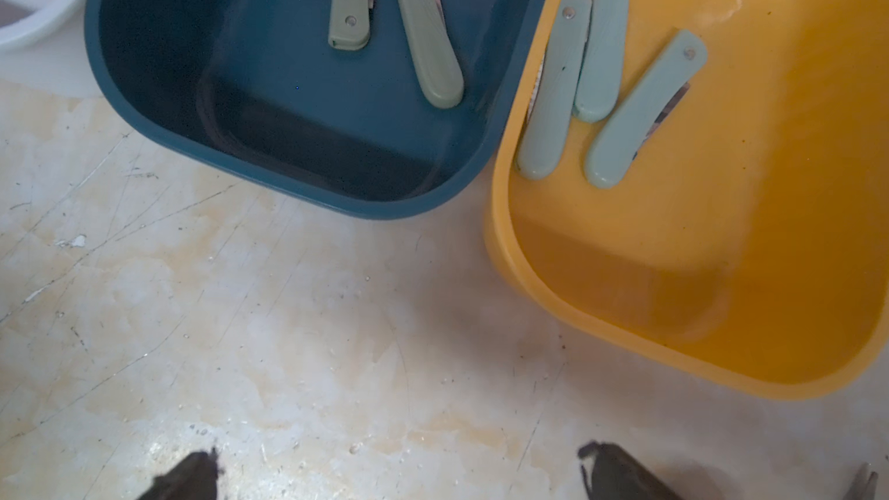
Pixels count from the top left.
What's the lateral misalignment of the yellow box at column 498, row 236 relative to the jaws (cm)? 3.7 right
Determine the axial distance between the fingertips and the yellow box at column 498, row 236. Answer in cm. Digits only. 7.4
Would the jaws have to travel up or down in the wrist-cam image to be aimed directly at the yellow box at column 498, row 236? up
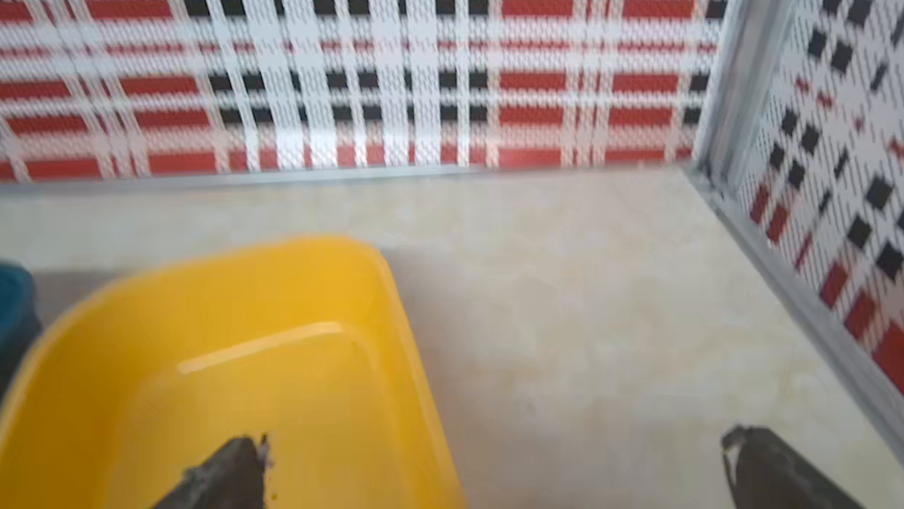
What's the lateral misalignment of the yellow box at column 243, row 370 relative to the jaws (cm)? 15.2 left
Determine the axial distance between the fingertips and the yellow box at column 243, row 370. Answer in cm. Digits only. 15.8
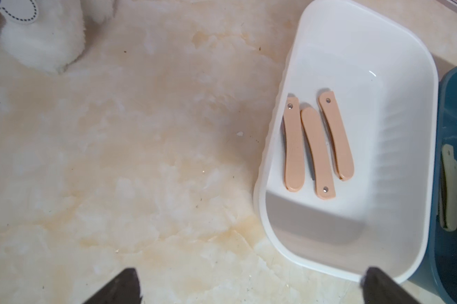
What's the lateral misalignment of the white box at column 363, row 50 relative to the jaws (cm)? 13.8 right
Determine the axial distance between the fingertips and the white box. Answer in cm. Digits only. 24.0
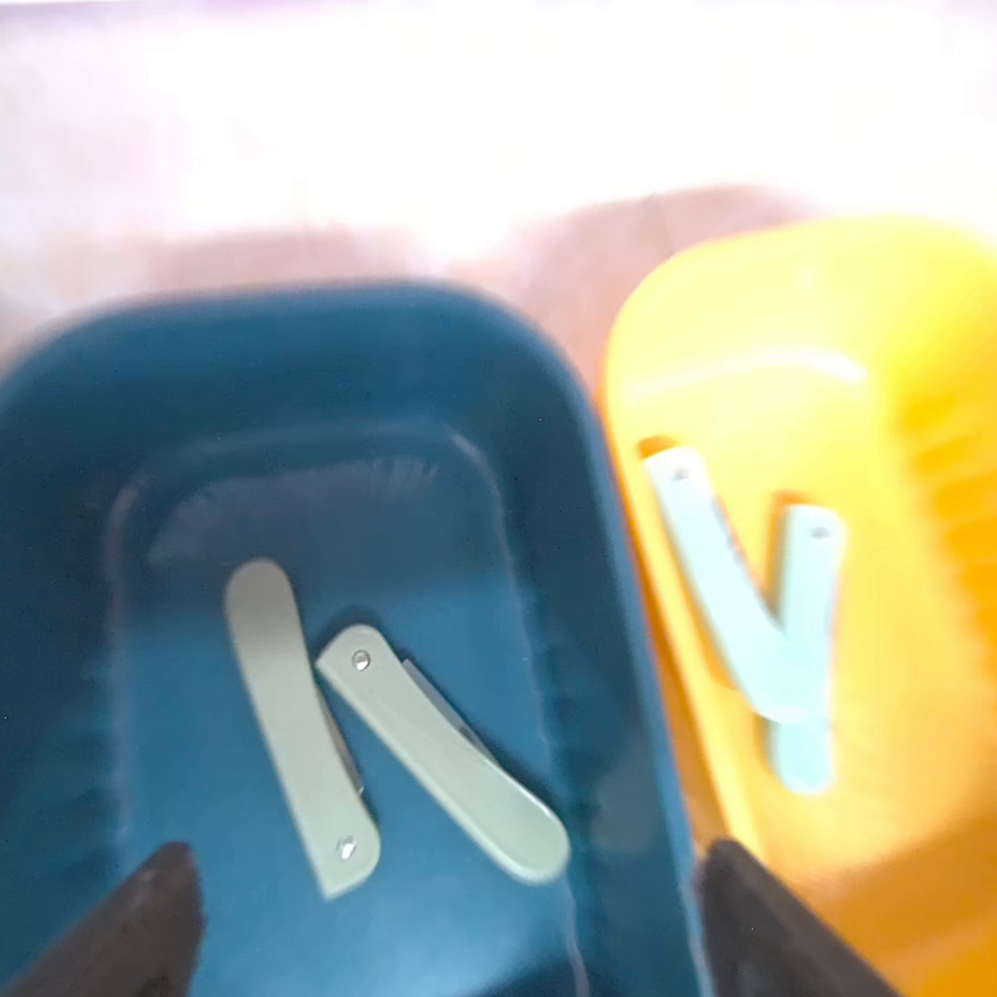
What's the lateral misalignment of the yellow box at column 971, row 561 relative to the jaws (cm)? 20.6 right
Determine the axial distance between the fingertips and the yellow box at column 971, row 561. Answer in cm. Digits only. 14.3
